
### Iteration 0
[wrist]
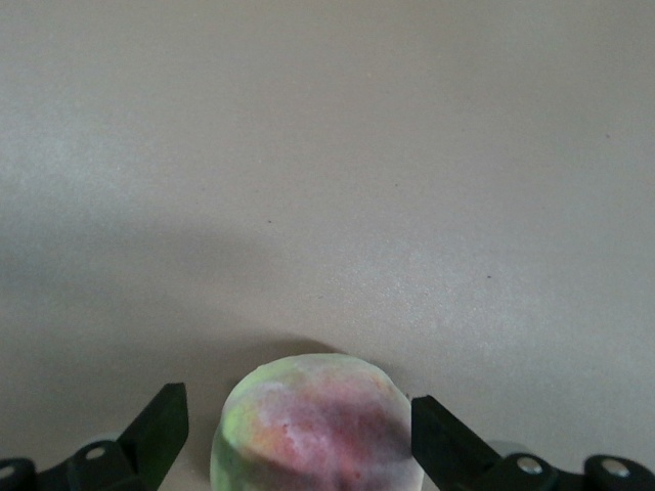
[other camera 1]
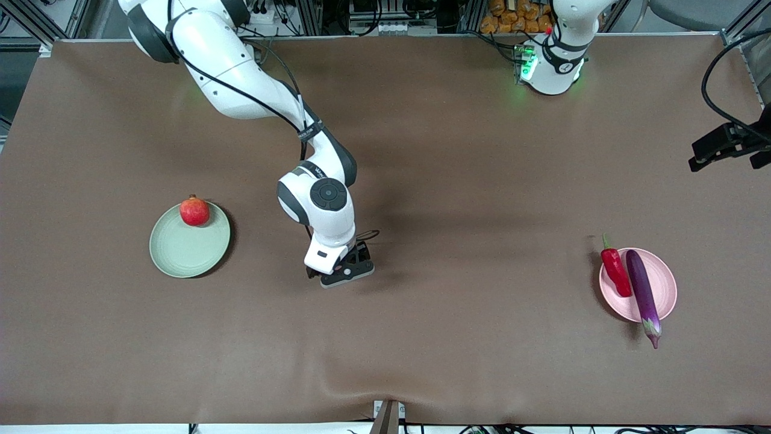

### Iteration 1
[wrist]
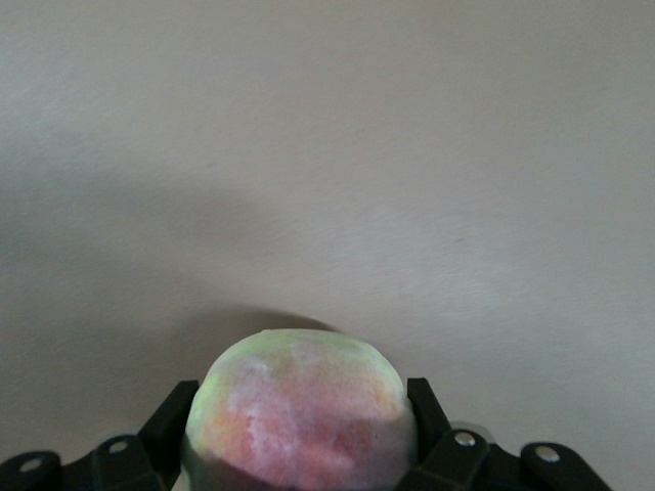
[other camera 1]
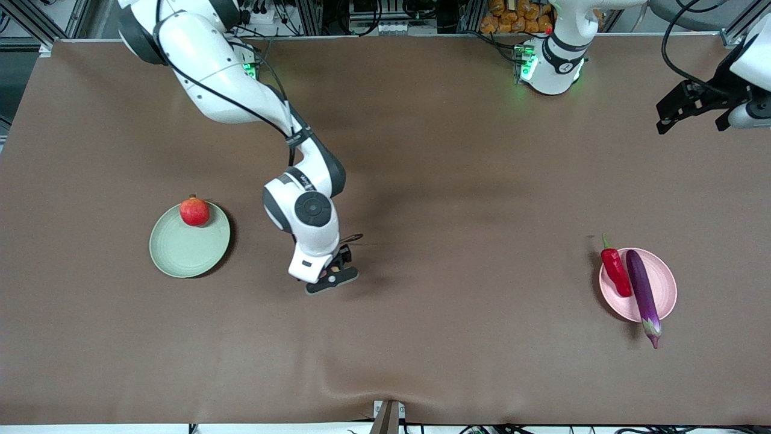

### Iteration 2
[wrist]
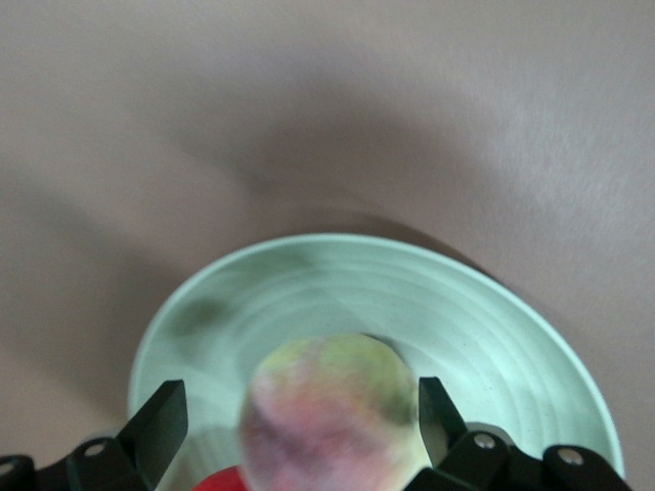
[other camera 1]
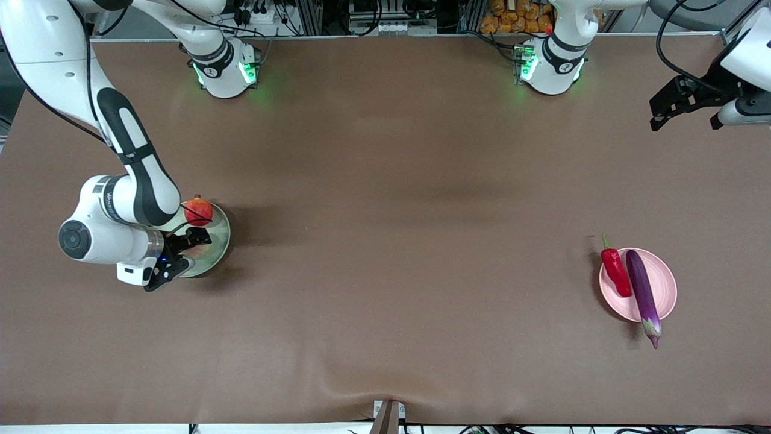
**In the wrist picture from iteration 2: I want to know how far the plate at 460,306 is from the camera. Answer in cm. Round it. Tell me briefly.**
Estimated at 18 cm.

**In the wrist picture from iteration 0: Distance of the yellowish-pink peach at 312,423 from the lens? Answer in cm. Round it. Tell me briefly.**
14 cm from the camera.

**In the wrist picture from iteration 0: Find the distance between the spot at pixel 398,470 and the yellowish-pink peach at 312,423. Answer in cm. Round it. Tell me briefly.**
Close to 4 cm.

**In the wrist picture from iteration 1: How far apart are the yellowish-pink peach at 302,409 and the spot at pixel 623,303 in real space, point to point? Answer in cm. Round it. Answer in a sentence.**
I get 17 cm.

